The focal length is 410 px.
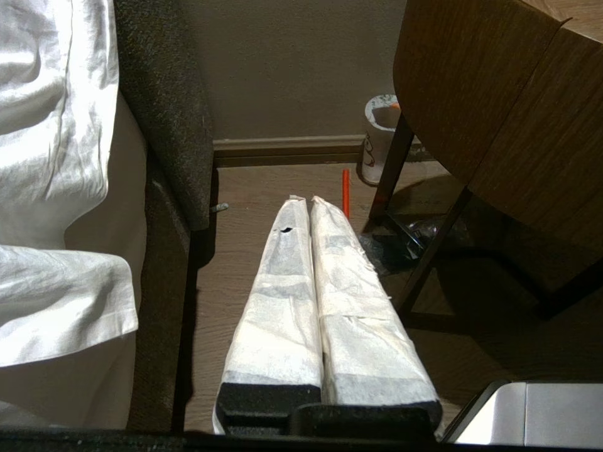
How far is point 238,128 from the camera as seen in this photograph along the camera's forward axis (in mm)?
898

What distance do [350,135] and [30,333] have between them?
82.7cm

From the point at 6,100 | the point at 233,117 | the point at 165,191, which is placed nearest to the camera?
the point at 6,100

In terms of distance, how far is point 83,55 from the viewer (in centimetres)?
29.8

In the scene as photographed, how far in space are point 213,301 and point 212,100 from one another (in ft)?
1.353

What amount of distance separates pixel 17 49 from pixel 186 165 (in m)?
0.330

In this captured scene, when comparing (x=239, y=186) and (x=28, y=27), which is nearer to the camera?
(x=28, y=27)

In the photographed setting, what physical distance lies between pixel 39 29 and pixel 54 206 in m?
0.147

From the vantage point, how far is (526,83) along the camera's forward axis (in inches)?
11.53

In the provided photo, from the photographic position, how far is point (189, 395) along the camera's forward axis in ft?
2.364

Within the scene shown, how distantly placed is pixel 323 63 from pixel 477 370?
63.7cm

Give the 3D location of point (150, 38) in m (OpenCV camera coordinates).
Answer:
(-0.168, -0.208, 0.441)

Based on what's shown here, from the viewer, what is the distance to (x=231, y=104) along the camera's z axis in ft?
2.756

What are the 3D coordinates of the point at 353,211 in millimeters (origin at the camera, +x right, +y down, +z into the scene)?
(114, -32, 925)

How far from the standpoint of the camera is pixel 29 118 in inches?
9.77

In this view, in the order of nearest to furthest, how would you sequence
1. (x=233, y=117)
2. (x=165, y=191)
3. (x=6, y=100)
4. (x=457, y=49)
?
(x=6, y=100)
(x=457, y=49)
(x=165, y=191)
(x=233, y=117)

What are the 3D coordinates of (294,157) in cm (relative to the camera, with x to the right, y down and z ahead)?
(-1.9, -16.1, 97.3)

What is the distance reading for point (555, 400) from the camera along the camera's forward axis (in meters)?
0.498

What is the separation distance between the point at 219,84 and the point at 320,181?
33.6cm

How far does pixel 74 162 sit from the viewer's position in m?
0.260

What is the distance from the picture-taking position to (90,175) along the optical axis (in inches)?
10.66

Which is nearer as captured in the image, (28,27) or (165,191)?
(28,27)
